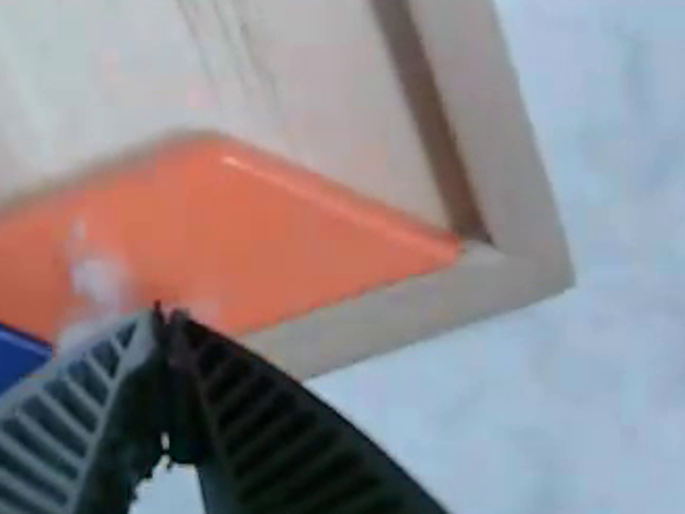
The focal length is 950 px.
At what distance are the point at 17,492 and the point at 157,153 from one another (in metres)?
0.042

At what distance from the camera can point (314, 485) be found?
100mm

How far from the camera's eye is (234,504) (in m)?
0.098

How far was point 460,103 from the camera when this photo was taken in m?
0.112

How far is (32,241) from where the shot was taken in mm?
111

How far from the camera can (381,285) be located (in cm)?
11.9

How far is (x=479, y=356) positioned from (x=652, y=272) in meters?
0.024

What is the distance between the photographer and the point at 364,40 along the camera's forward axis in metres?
0.111

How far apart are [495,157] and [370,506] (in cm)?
4.3

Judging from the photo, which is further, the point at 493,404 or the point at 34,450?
the point at 493,404

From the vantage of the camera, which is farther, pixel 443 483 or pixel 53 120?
pixel 443 483

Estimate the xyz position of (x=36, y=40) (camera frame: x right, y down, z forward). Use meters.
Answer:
(-0.036, -0.025, 0.106)

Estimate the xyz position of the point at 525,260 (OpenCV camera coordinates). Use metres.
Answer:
(0.022, 0.000, 0.120)

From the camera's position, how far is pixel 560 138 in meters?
0.121

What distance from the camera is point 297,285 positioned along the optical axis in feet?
0.387

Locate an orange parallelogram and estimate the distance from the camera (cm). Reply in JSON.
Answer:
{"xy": [176, 228], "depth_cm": 11.3}
